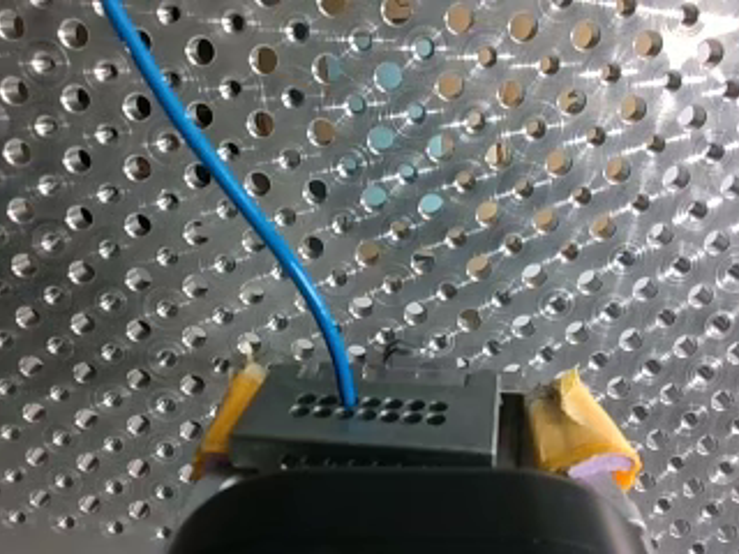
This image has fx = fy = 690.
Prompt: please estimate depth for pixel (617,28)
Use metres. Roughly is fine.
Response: 0.22 metres

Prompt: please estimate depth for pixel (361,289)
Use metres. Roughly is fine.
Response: 0.25 metres

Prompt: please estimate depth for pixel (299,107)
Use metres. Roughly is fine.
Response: 0.23 metres

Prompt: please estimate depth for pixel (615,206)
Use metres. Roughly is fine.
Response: 0.24 metres

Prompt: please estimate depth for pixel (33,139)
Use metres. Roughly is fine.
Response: 0.24 metres

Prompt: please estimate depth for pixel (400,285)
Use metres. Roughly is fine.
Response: 0.25 metres

